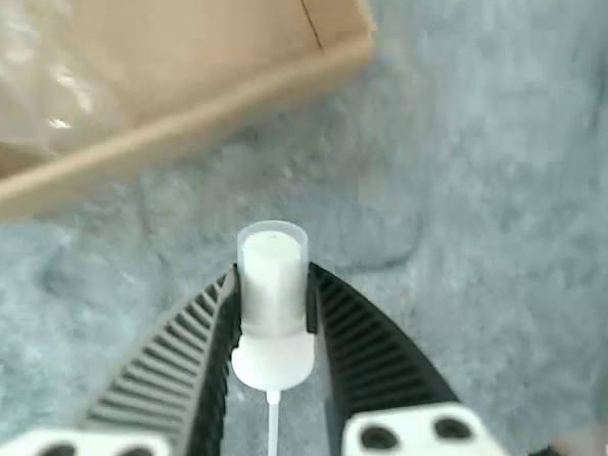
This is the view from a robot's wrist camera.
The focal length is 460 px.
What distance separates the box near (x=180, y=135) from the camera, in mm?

About 164mm.

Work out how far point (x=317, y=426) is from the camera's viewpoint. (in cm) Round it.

21cm, roughly.

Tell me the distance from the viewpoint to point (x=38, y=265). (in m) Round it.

Close to 0.20m.

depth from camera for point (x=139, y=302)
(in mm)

That's 204mm.

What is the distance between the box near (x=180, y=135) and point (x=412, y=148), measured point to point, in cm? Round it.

Straight line: 11cm.

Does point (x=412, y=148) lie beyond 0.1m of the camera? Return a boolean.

true

